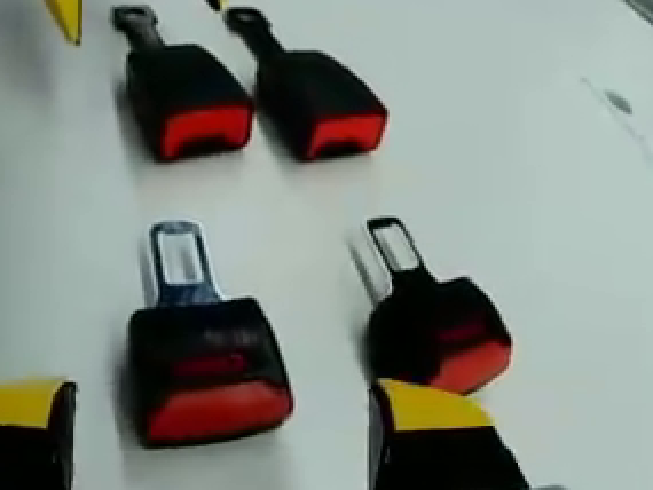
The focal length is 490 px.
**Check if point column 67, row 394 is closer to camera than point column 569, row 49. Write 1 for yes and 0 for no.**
1

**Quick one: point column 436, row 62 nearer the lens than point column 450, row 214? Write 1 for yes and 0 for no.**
0

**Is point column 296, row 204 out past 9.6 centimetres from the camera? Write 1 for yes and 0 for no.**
1

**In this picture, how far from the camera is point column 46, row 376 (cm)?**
approximately 15.3 centimetres

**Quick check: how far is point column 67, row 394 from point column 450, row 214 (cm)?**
approximately 22.0 centimetres

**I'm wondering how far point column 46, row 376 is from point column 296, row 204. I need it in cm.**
approximately 13.9 centimetres

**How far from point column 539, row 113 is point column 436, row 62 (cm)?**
approximately 9.9 centimetres

